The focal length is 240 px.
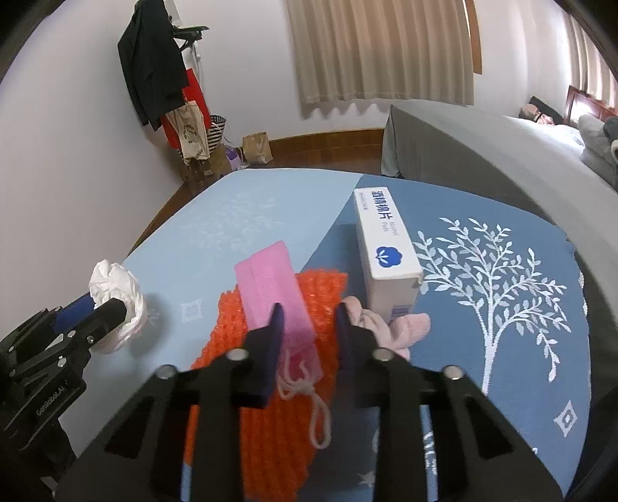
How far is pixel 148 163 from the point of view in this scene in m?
1.077

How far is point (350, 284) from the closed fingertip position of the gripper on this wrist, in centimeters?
7.4

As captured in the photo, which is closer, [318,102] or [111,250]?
[111,250]

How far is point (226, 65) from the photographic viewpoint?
1341 mm

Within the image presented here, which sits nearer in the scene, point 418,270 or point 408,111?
point 418,270

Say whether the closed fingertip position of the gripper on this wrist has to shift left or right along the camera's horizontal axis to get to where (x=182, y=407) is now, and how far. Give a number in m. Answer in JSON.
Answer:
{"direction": "left", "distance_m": 0.043}

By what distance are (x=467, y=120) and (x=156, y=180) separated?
1704 millimetres

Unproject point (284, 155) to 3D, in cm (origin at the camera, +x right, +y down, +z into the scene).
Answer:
(-23.1, -85.6, 192.4)

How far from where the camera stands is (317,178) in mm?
342

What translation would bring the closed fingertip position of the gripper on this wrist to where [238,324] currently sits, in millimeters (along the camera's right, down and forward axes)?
(-47, 8, 13)

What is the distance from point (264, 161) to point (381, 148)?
0.985 meters

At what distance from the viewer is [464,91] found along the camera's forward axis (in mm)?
1336

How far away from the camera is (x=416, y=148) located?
1.030 m

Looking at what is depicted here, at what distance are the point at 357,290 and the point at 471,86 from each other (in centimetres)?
226.3

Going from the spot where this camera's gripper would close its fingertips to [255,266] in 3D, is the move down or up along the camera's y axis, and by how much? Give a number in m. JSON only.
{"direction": "up", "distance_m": 0.029}

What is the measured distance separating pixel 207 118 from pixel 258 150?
685mm

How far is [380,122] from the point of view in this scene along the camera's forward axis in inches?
67.54

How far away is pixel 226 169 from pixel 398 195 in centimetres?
163.5

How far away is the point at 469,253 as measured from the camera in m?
0.195

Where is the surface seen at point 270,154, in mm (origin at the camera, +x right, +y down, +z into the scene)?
(-338, -829, 1836)

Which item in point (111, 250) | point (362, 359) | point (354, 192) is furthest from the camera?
point (111, 250)

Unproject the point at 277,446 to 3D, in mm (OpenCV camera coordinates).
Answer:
(-16, 92, 85)

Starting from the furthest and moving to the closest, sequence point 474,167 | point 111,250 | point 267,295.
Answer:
point 111,250 → point 474,167 → point 267,295

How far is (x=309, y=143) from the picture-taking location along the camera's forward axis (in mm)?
1852

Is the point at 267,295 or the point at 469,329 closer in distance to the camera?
the point at 267,295

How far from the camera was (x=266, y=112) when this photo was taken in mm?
1680

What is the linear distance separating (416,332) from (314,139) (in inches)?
77.84
